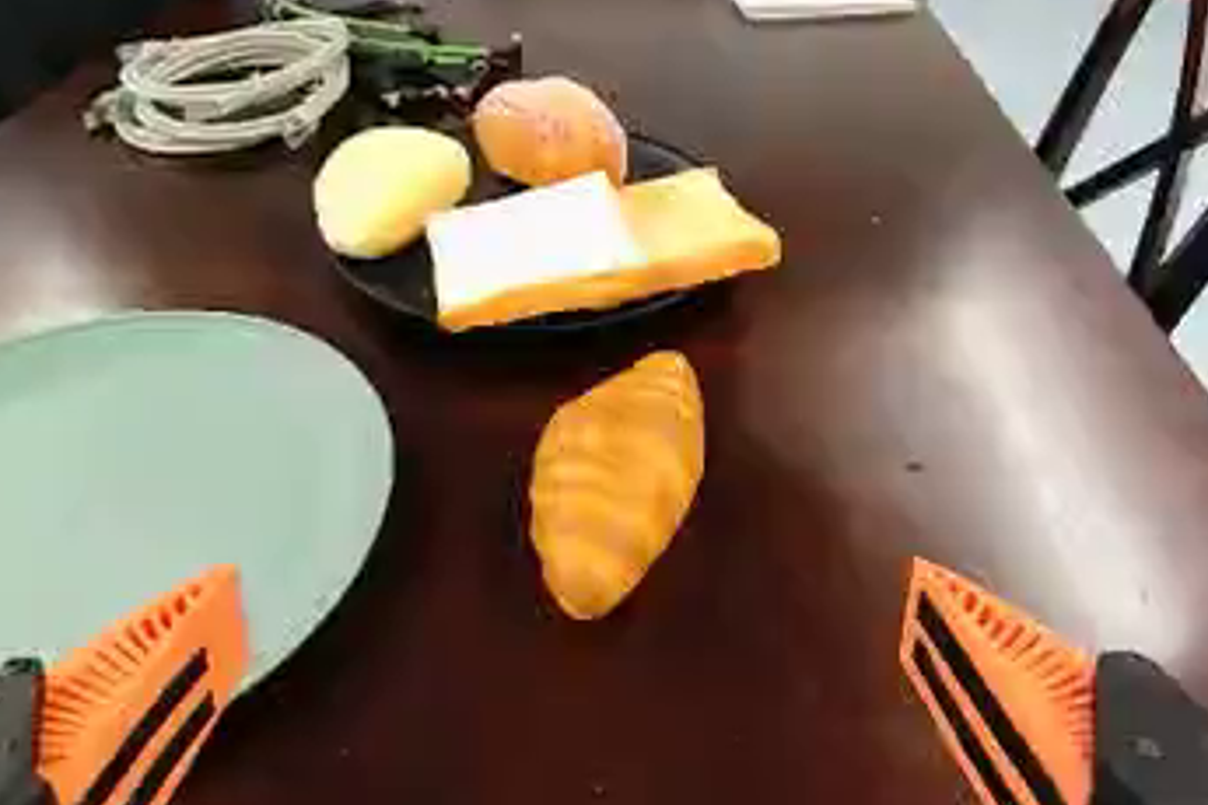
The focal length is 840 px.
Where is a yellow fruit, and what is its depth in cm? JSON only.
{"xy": [386, 187], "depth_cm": 47.3}
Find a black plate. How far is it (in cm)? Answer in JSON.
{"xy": [376, 281], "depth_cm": 47.4}
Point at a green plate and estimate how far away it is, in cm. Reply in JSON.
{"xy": [68, 530], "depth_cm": 34.4}
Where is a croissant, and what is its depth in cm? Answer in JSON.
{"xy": [614, 481], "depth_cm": 31.7}
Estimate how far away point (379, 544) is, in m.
0.344
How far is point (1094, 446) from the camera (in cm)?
38.4
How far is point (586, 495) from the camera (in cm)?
31.5
